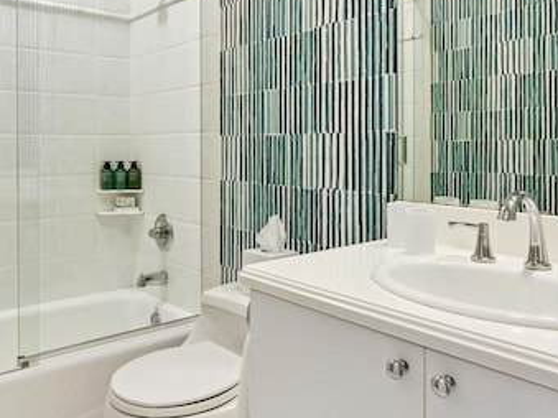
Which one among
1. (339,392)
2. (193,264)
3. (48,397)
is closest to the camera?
(339,392)

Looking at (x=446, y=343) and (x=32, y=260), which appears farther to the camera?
(x=32, y=260)

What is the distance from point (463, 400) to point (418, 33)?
99 centimetres

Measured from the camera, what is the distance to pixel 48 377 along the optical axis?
1.76 metres

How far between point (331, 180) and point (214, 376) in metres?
0.68

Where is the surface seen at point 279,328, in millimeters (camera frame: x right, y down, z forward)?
(-3, 223, 1025)

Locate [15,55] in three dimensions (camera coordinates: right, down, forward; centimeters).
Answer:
(-101, -59, 192)

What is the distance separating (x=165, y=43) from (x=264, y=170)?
790mm

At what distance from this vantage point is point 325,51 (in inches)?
65.1

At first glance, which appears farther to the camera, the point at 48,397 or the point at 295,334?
the point at 48,397

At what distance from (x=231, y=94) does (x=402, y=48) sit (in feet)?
2.51

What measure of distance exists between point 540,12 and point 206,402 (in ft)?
3.99

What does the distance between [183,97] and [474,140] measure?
50.1 inches

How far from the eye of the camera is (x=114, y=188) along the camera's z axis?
2.27 metres

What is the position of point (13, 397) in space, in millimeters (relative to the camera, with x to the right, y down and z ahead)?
(-853, 602, 1688)

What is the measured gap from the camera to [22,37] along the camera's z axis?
192 cm

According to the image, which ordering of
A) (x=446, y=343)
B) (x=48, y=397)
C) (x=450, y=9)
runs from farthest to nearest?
(x=48, y=397) > (x=450, y=9) > (x=446, y=343)

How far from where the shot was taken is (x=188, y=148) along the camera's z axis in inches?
87.1

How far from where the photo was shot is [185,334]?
2.13 m

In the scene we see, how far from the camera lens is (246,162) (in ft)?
6.51

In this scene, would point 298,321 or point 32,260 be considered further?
point 32,260

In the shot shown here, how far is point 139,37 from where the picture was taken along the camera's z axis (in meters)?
2.26

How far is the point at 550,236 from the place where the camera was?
1176mm
